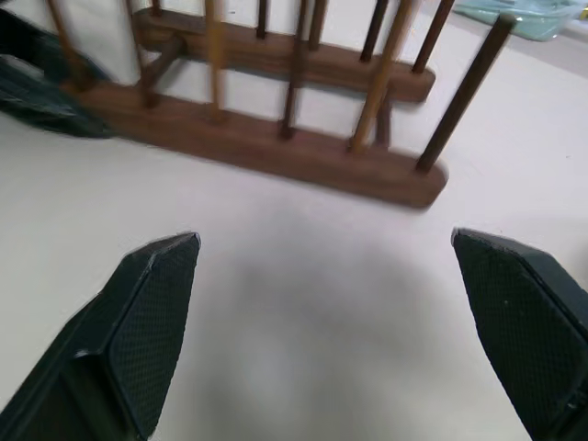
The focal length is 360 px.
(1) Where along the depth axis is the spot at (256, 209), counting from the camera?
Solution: The camera is 18.5 cm from the spot at (256, 209).
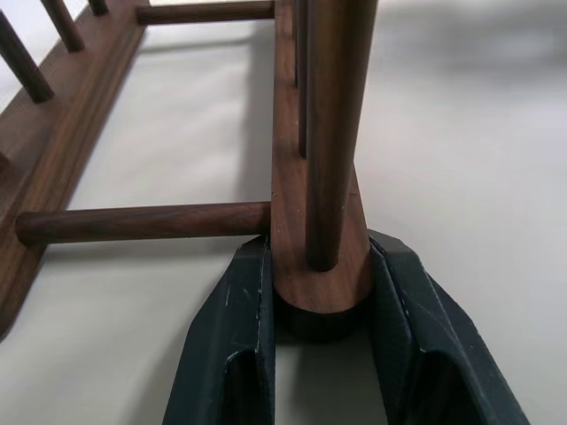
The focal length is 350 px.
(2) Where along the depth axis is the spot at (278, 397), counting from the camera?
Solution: The camera is 8.0 cm from the spot at (278, 397).
